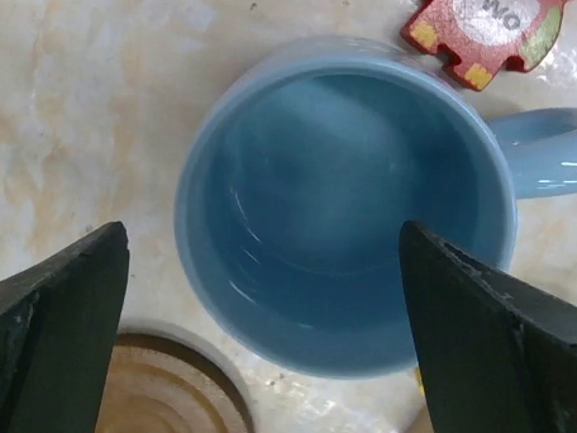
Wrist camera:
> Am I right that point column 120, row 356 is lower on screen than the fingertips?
yes
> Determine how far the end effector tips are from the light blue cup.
approx. 8.3 centimetres
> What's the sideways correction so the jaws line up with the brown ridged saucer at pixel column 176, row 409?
left by 4.3 centimetres
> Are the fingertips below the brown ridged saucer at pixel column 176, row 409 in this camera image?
no
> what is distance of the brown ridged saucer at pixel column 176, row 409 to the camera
approx. 24.7 centimetres
